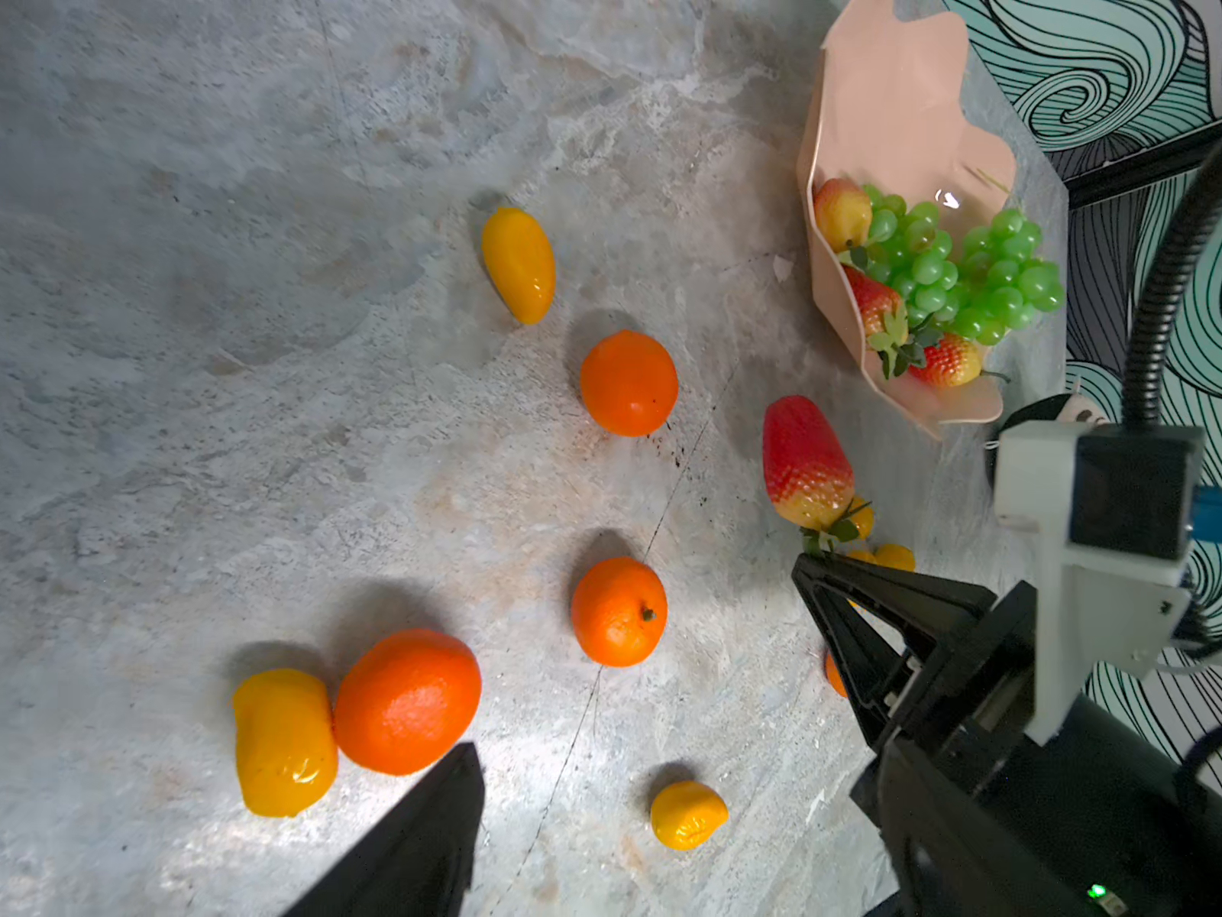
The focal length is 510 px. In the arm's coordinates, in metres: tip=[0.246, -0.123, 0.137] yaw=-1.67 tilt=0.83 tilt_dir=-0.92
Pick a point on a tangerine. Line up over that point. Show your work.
Tangerine: pixel (629, 377)
Spot straight below the gripper: (468, 626)
Error right in the picture ≈ 0.052 m
Error up in the picture ≈ 0.092 m
Picture right, in the arm's axes = (cos(yaw), sin(yaw)) = (cos(-1.67), sin(-1.67)) = (-0.099, -0.995)
Picture up, in the arm's axes = (-sin(yaw), cos(yaw)) = (0.995, -0.099)
Move = error right × picture right + error up × picture up = 0.052 × (-0.099, -0.995) + 0.092 × (0.995, -0.099) = (0.086, -0.061) m
Target = tip + move = (0.246, -0.123) + (0.086, -0.061) = (0.332, -0.184) m
Length of the move = √(0.086² + (-0.061)²) = 0.105 m
Lined up already (within 0.02 m)? 0.105 ≥ 0.02, so no
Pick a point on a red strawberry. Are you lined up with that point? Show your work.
Red strawberry: pixel (808, 469)
Spot straight below the gripper: (468, 626)
Error right in the picture ≈ 0.134 m
Error up in the picture ≈ 0.058 m
Picture right, in the arm's axes = (cos(yaw), sin(yaw)) = (cos(-1.67), sin(-1.67)) = (-0.099, -0.995)
Picture up, in the arm's axes = (-sin(yaw), cos(yaw)) = (0.995, -0.099)
Move = error right × picture right + error up × picture up = 0.134 × (-0.099, -0.995) + 0.058 × (0.995, -0.099) = (0.044, -0.139) m
Target = tip + move = (0.246, -0.123) + (0.044, -0.139) = (0.290, -0.262) m
Length of the move = √(0.044² + (-0.139)²) = 0.146 m
Lined up (within 0.02 m)? 0.146 ≥ 0.02, so no
